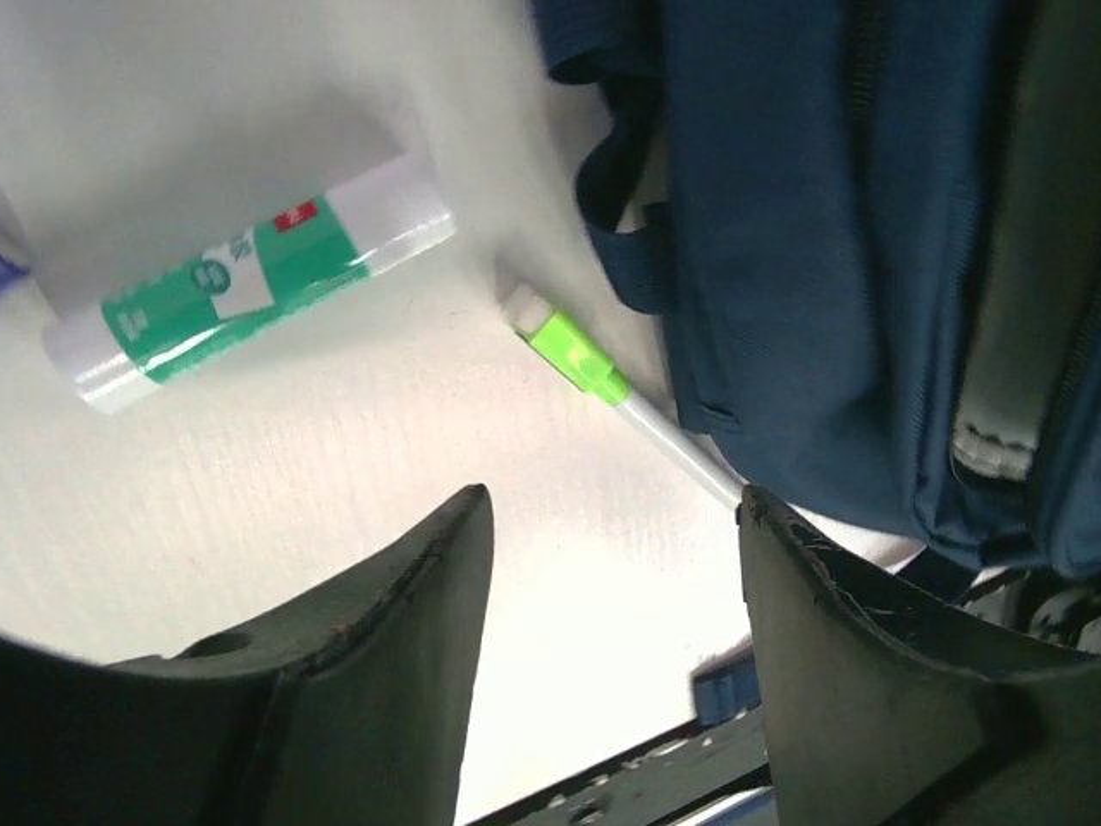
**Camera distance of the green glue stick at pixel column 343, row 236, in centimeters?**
15.0 centimeters.

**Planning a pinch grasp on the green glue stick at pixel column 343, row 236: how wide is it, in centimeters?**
1.8 centimeters.

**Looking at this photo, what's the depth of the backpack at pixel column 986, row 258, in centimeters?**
14.4 centimeters.

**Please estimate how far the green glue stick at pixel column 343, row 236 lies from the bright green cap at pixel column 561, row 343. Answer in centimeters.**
5.9 centimeters.

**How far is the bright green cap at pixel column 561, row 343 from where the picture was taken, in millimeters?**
188 millimeters.

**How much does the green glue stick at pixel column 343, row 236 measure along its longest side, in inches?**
3.1 inches.

